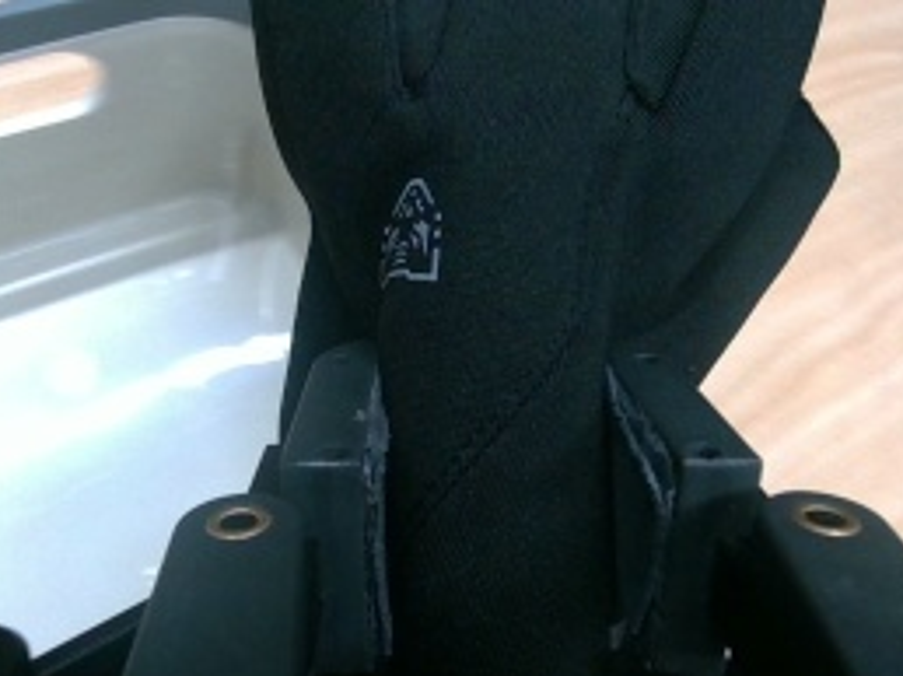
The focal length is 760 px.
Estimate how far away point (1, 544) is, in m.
0.229
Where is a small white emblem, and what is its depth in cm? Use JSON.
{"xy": [407, 229], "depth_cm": 9.7}
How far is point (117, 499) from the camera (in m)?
0.241
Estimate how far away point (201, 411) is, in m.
0.257
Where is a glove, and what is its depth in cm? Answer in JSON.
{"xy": [516, 390], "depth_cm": 9.4}
